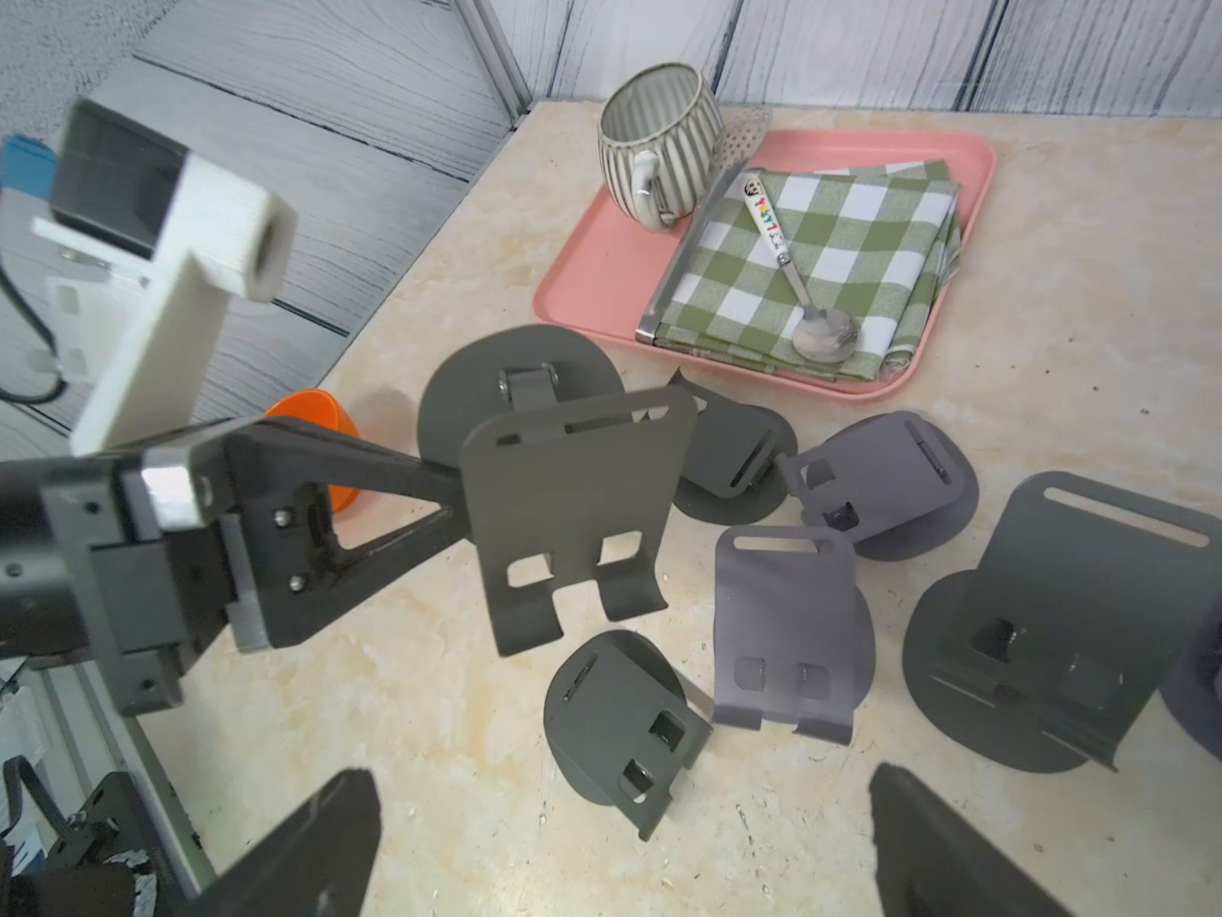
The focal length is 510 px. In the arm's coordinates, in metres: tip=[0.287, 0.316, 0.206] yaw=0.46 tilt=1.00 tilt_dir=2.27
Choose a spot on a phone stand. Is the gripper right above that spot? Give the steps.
Phone stand: at (577, 493)
Going straight down, the gripper lands at: (762, 785)
Gap right in the picture ≈ -0.031 m
Gap up in the picture ≈ 0.078 m
Picture right, in the arm's axes = (cos(yaw), sin(yaw)) = (cos(0.46), sin(0.46)) = (0.896, 0.444)
Picture up, in the arm's axes = (-sin(yaw), cos(yaw)) = (-0.444, 0.896)
Move = gap right · picture right + gap up · picture up = -0.031 · (0.896, 0.444) + 0.078 · (-0.444, 0.896) = (-0.062, 0.056) m
Goal = tip + move = (0.287, 0.316) + (-0.062, 0.056) = (0.225, 0.372) m
Distance to move = √((-0.062)² + 0.056²) = 0.084 m
Lined up (within 0.02 m)? 0.084 ≥ 0.02, so no
